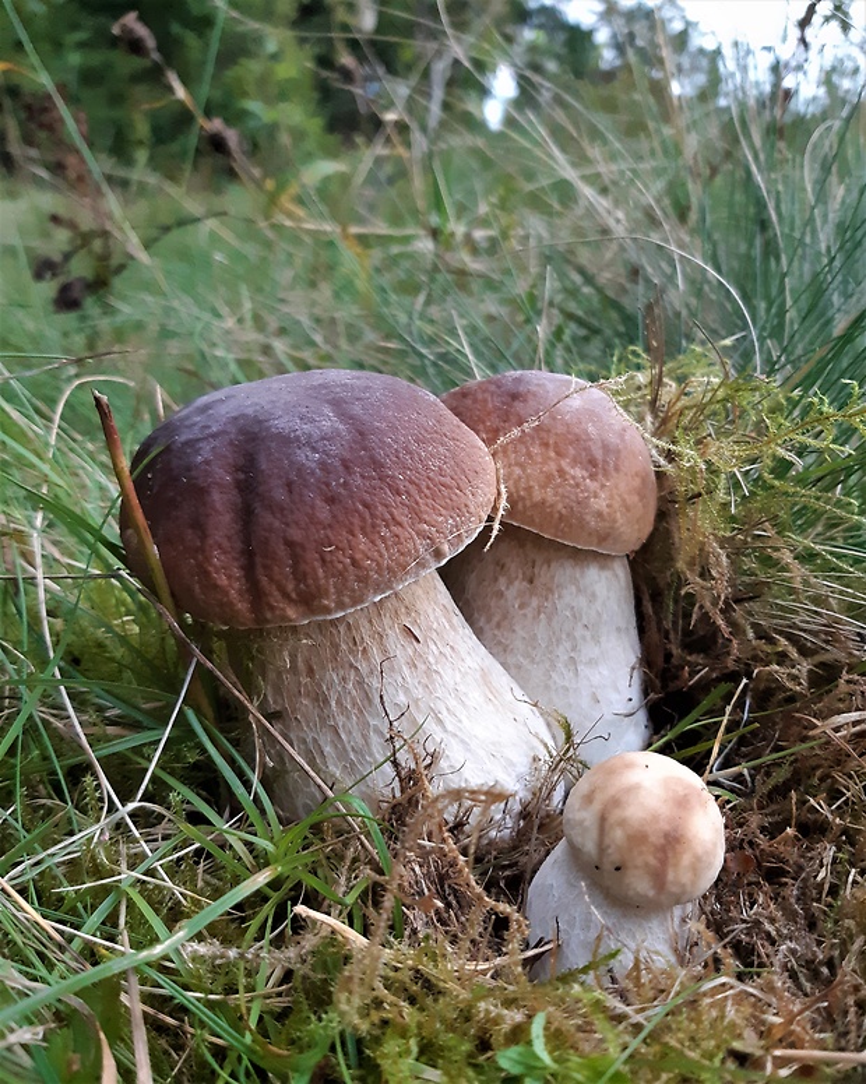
Ignore everything else; how wide is the second mushroom near (x=560, y=551)?
Answer:
6 cm
Roughly how far is the second mushroom near (x=560, y=551) from the mushroom near (x=338, y=576) in the actual scene?
Answer:
9 cm
Between the mushroom near (x=338, y=576) and the second mushroom near (x=560, y=551), which is at greater depth?
Answer:
the second mushroom
Check the length of the second mushroom near (x=560, y=551).
Answer:
12 cm
How long is the mushroom near (x=338, y=576) in actual size?
Answer:
12 cm
How far from the camera would you say the smaller mushroom cap near (x=563, y=457) is?
Answer:
30 cm
